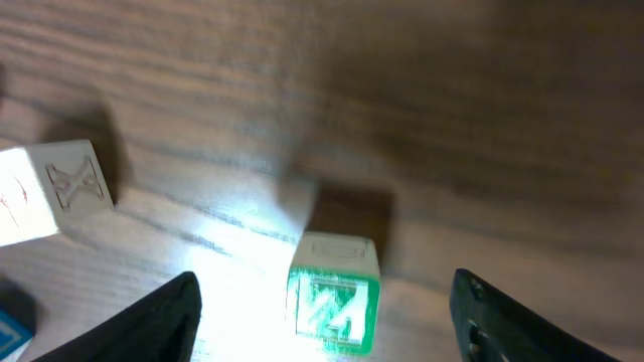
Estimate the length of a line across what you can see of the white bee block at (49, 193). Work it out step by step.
Physical size: about 3.1 cm
Opposite edges: (39, 145), (58, 232)
Apparent size = sqrt((58 - 39)^2 + (232 - 145)^2) = 89 px
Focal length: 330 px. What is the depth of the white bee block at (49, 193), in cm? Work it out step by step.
Distance = focal length * physical size / apparent size = 330 * 3.1 / 89 = 11.5 cm
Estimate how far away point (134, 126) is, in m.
0.133
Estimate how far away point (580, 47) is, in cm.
11.2
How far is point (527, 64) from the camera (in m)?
0.115
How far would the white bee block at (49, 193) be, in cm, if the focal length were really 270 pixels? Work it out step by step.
Distance = focal length * physical size / apparent size = 270 * 3.1 / 89 = 9.4 cm
